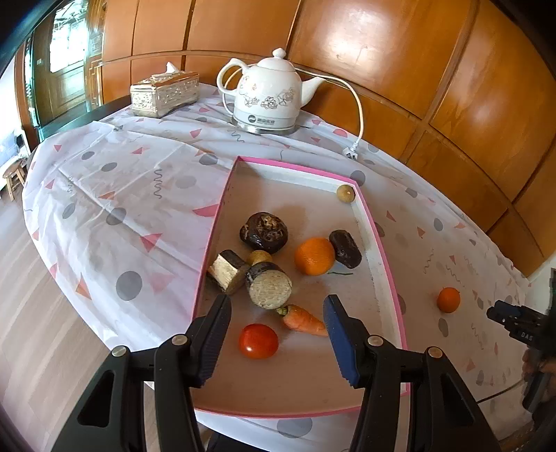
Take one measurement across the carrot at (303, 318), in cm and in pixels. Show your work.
Real span ≈ 1.8 cm
Edge pixels: (297, 331), (307, 311)
Span in pixels = √((307 − 297)² + (331 − 311)²) = 22 px
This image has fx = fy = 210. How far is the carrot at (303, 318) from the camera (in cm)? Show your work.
Distance = focal length × real span ÷ span in pixels = 210 × 1.8 ÷ 22 = 17.2 cm
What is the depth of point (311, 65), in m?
0.39
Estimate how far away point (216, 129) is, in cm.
37.1
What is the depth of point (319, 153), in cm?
36.7
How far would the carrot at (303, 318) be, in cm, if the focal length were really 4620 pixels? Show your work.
Distance = focal length × real span ÷ span in pixels = 4620 × 1.8 ÷ 22 = 378.0 cm
